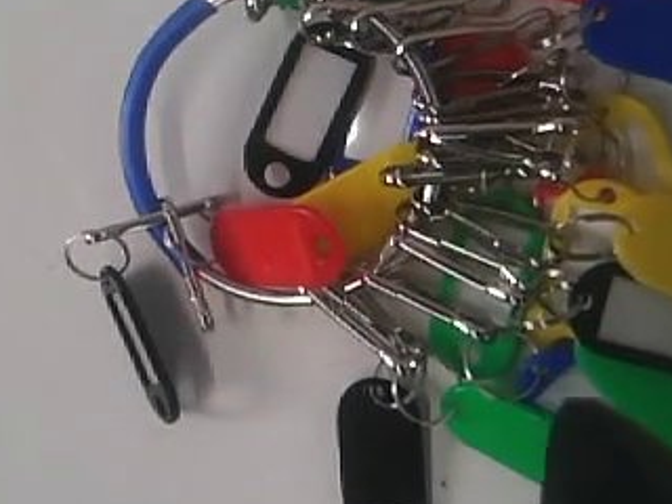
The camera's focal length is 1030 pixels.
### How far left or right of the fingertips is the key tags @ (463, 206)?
5.9 cm right

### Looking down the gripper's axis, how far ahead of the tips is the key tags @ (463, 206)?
12.9 cm

